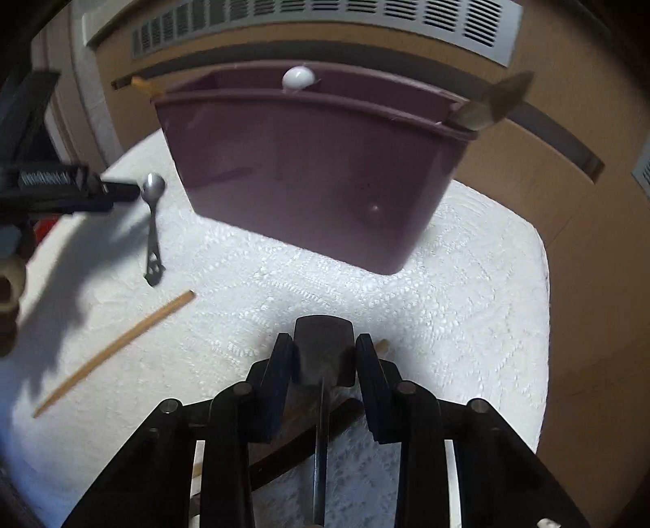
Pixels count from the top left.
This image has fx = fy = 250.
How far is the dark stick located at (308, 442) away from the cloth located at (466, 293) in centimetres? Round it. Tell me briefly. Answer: About 15cm, straight-line.
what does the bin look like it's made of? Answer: it looks like it's made of plastic.
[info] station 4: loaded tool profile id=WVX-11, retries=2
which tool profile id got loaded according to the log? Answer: WVX-11
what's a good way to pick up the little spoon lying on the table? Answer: close the gripper across the middle of its handle and lift it straight up.
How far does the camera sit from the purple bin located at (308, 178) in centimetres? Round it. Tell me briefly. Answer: Looks like 13cm.
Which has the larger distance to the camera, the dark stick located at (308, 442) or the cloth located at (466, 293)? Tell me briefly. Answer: The cloth is the more distant one.
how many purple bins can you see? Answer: there is one purple bin.
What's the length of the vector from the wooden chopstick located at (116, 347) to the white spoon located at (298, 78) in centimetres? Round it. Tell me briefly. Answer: The distance is about 22cm.
